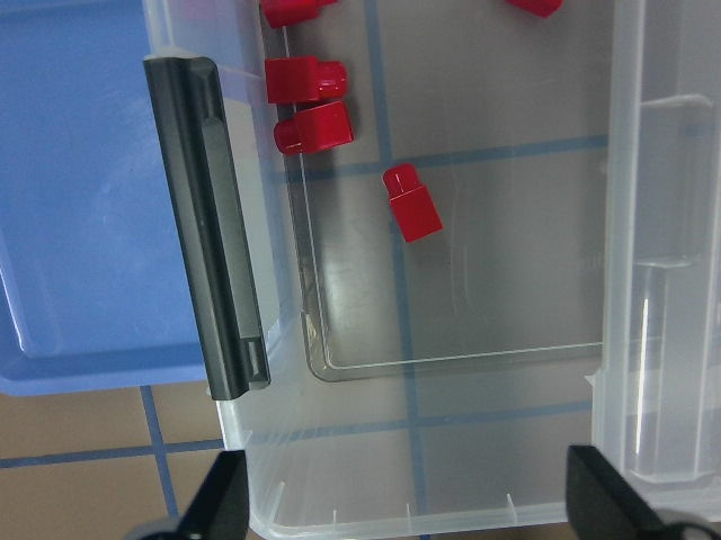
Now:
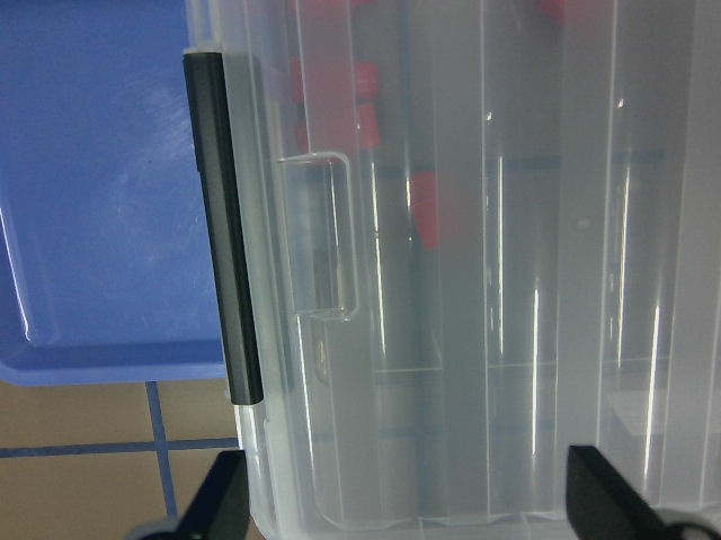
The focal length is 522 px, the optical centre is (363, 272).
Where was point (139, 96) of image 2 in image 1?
[117, 106]
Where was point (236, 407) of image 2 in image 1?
[217, 404]
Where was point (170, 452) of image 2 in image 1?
[168, 455]
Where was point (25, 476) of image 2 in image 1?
[28, 485]
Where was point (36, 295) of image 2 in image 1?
[29, 306]
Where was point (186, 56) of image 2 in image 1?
[146, 63]
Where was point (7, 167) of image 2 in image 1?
out of view
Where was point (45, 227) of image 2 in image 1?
[34, 240]
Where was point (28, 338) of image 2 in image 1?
[23, 348]
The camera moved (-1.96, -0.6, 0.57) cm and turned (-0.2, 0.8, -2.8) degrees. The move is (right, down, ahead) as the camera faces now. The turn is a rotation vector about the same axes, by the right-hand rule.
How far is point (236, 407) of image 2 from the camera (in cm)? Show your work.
In image 1: (217, 404)
Lens distortion: small
Without the rotation = (217, 404) rotated by (0.2, -0.8, 2.8) degrees = (203, 395)
Parallax in x = 203 - 236 = -33 px
Pixels from centre = 203 - 363 = -160 px
Depth = (focal length · move right - pixels from centre · move ahead) / parallax = (522 · (-1.96) - (-160) · 0.57) / (-33) = (-1023.12 - (-91.2)) / (-33) = -931.92 / (-33) = 28.2 cm
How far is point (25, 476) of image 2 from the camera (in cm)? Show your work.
In image 1: (28, 485)
Lens distortion: small
Without the rotation = (28, 485) rotated by (0.2, -0.8, 2.8) degrees = (8, 468)
Parallax in x = 8 - 25 = -17 px
Pixels from centre = 8 - 363 = -355 px
Depth = (focal length · move right - pixels from centre · move ahead) / parallax = (522 · (-1.96) - (-355) · 0.57) / (-17) = (-1023.12 - (-202.35)) / (-17) = -820.77 / (-17) = 48.3 cm
